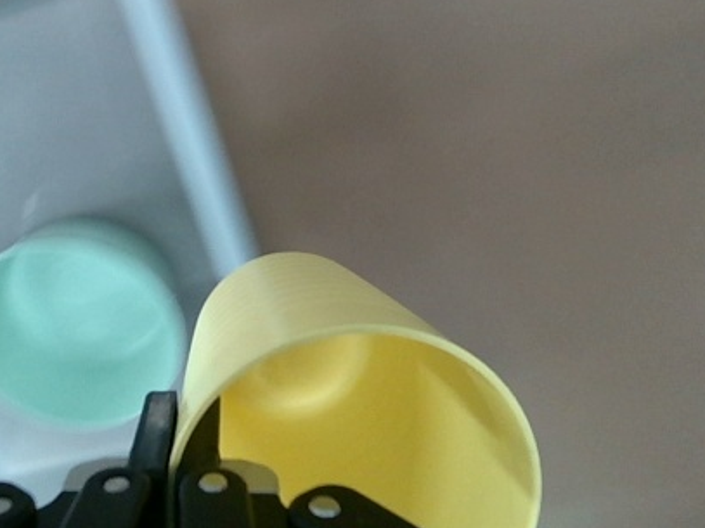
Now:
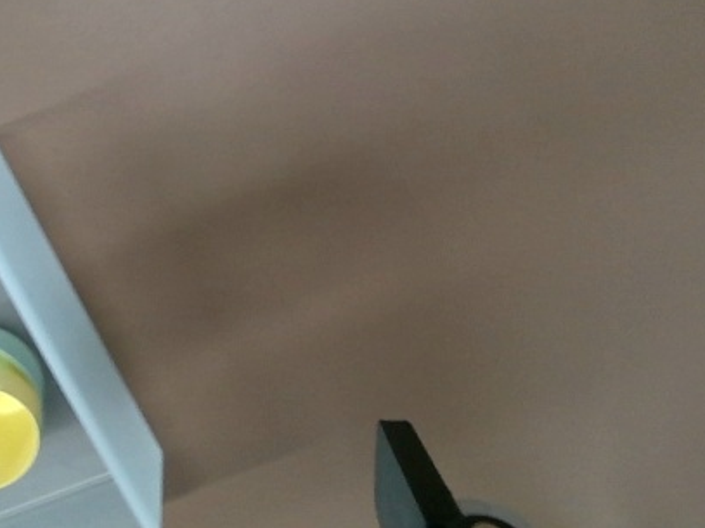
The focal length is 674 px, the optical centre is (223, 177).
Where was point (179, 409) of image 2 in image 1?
hidden
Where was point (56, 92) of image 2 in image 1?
out of view
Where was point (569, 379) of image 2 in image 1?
out of view
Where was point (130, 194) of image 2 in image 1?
[341, 69]
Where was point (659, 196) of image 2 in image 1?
out of view
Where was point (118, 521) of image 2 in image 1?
hidden
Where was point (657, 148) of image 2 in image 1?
out of view
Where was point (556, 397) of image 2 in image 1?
out of view
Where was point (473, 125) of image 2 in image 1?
out of view
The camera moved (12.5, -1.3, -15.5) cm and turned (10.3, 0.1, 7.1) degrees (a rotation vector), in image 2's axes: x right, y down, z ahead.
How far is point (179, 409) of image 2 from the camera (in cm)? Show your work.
In image 1: hidden, so can't triangulate
Depth by eye ≈ 55.3 cm
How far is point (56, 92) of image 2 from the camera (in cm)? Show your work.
In image 1: out of view, so can't triangulate
Depth by eye ≈ 48.0 cm
